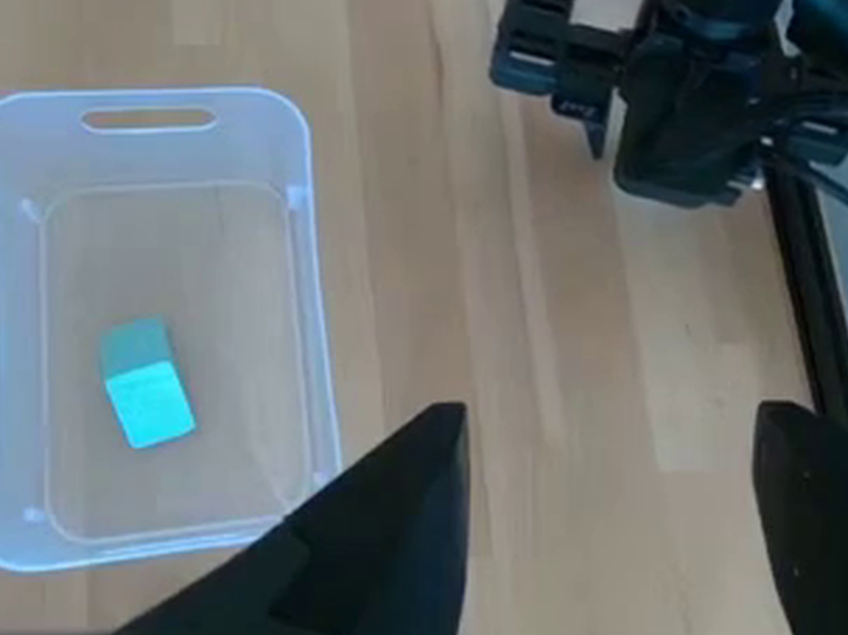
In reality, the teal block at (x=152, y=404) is 0.030m wide.
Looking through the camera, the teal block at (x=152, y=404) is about 0.415m away.
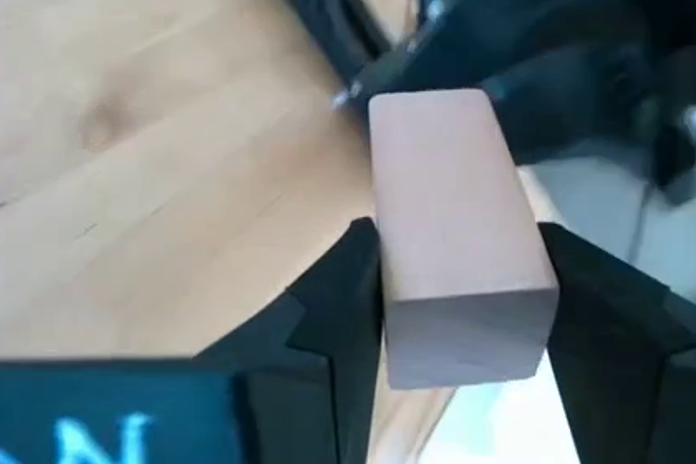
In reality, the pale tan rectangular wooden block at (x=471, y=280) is 0.028m wide.
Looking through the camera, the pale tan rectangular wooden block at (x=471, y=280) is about 0.089m away.
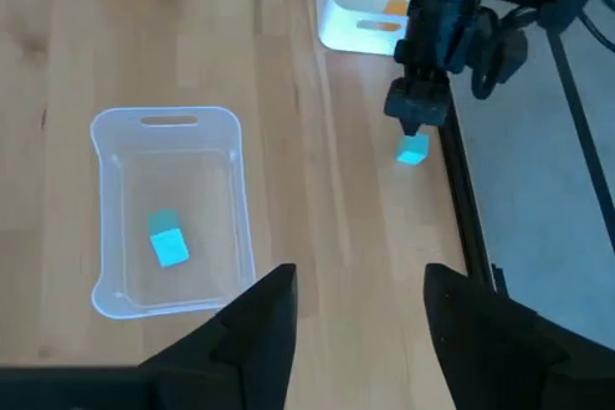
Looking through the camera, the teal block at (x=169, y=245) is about 0.415m away.
